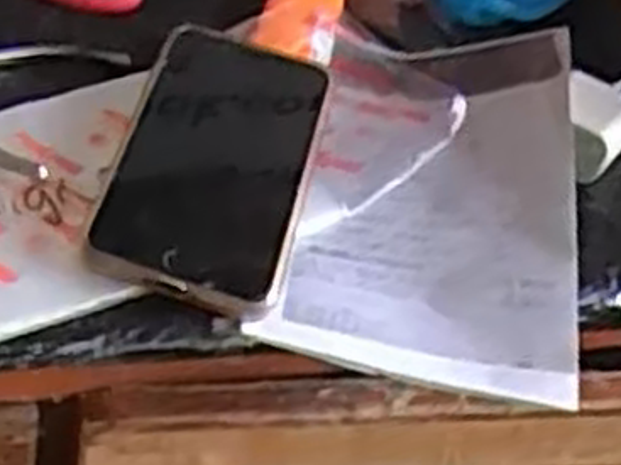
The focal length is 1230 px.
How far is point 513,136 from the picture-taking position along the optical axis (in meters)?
0.57

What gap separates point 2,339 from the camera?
0.44 m

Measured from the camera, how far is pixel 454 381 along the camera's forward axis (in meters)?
0.48

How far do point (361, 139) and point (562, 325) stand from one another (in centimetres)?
13.0

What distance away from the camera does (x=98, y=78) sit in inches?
22.21

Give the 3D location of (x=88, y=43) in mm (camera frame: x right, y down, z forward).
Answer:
(-105, -90, 577)

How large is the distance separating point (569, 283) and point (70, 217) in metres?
0.20

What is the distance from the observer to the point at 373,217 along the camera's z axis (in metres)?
0.54

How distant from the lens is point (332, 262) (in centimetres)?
51.3

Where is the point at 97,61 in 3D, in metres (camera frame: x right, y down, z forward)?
(-0.099, -0.080, 0.568)

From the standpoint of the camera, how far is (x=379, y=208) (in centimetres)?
54.1

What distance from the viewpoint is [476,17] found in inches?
25.52

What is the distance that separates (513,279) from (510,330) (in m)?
0.03

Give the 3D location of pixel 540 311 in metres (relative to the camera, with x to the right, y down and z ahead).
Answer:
(0.087, 0.031, 0.506)

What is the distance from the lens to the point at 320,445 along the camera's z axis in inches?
19.64

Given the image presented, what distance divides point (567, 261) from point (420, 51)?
0.16 m
